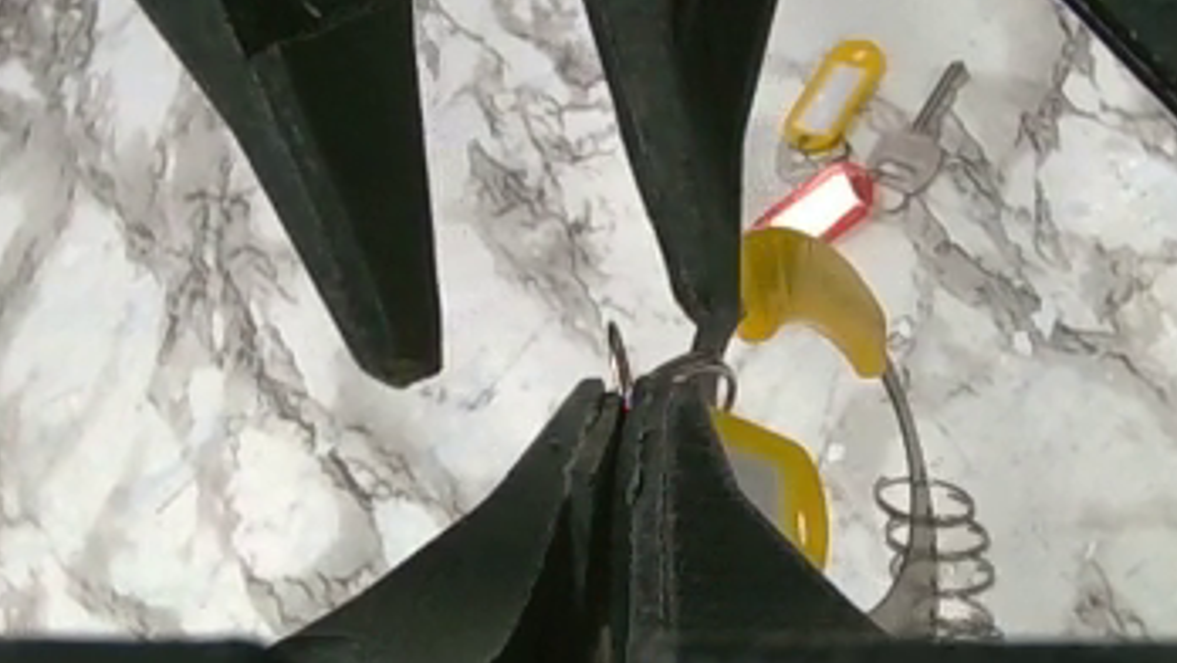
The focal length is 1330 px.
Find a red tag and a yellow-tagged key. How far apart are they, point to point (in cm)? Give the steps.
Red tag: at (830, 204), depth ≈ 44.8 cm
Yellow-tagged key: at (854, 69), depth ≈ 47.5 cm
Difference across the image ≈ 5.0 cm
Depth difference = 47.5 − 44.8 = 2.7 cm
Total distance = √(difference across the image² + depth difference²) = √(5.0² + 2.7²) = 5.7 cm
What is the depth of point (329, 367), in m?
0.501
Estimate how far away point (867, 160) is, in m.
0.458
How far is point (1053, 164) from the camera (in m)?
0.434
